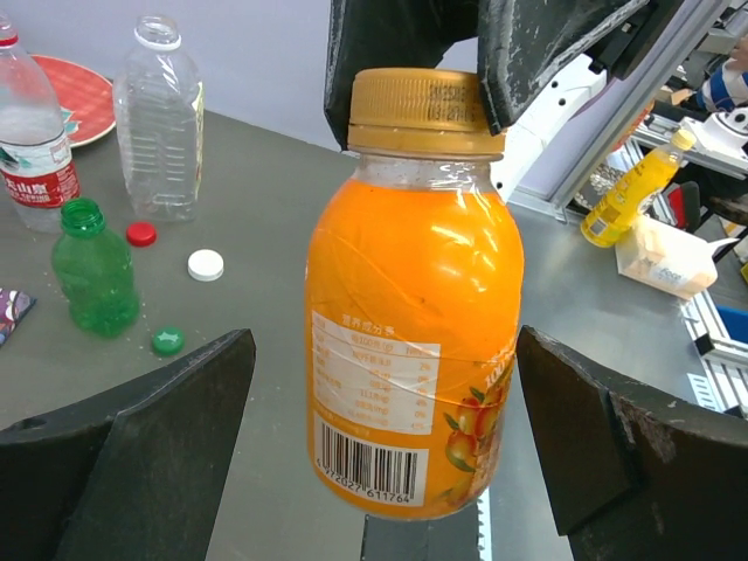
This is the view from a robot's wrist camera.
Seen from the camera, which direction should I sweep my arm to get from the orange bottle at (416, 262) over to the green bottle at (91, 262): left or right?
=> Left.
To focus on the orange bottle at (416, 262) instead of the green bottle at (91, 262), should a photographer set the lens nearer or farther?
=> Nearer.
Which way, left or right, should you tell someone standing in front of the camera and facing it to turn so the green bottle at (91, 262) is straight ahead?
=> Right.
